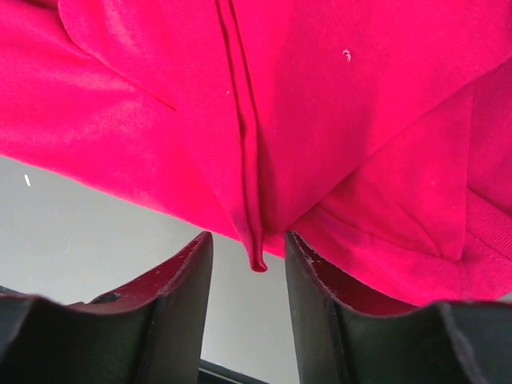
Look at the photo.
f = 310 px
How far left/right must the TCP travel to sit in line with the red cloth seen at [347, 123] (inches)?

right by 1.6 in

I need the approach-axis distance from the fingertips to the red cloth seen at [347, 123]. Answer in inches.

1.0 in

